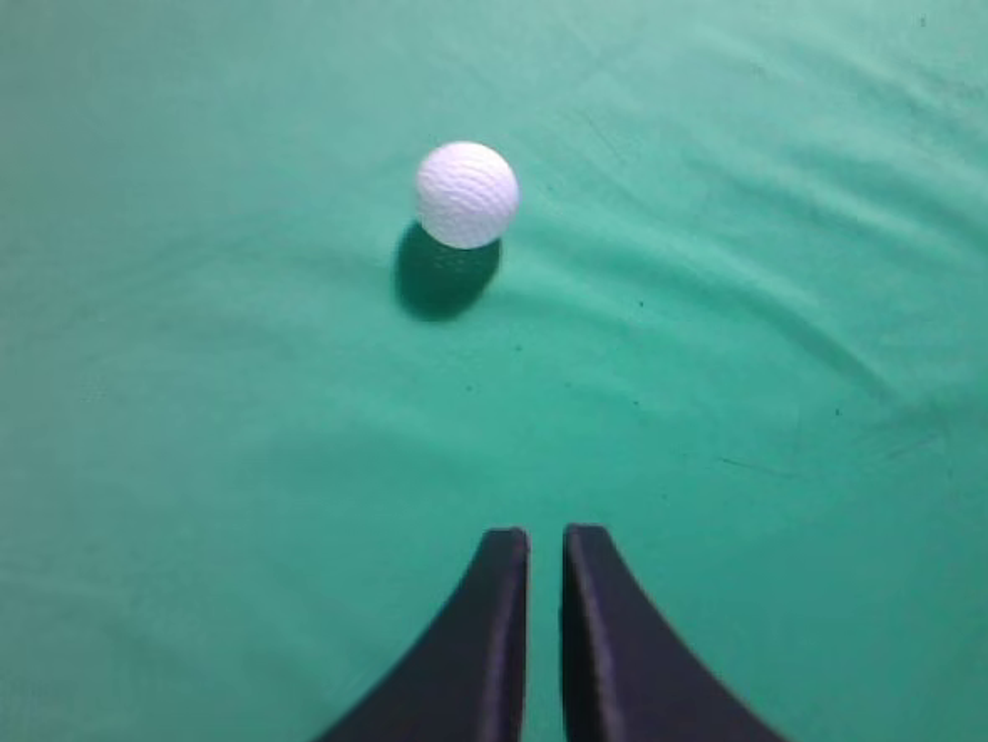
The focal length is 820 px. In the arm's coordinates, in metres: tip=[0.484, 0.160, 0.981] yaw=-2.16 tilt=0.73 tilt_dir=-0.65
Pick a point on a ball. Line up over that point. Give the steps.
Ball: at (464, 193)
Going straight down, the gripper lands at: (512, 645)
Gap right in the picture ≈ -0.022 m
Gap up in the picture ≈ 0.156 m
Picture right, in the arm's axes = (cos(yaw), sin(yaw)) = (cos(-2.16), sin(-2.16)) = (-0.556, -0.831)
Picture up, in the arm's axes = (-sin(yaw), cos(yaw)) = (0.831, -0.556)
Move = gap right × picture right + gap up × picture up = -0.022 × (-0.556, -0.831) + 0.156 × (0.831, -0.556) = (0.142, -0.068) m
New position = tip + move = (0.484, 0.160) + (0.142, -0.068) = (0.626, 0.092) m
Length of the move = √(0.142² + (-0.068)²) = 0.157 m
Lined up before the move (within 0.02 m)? 0.157 ≥ 0.02, so no
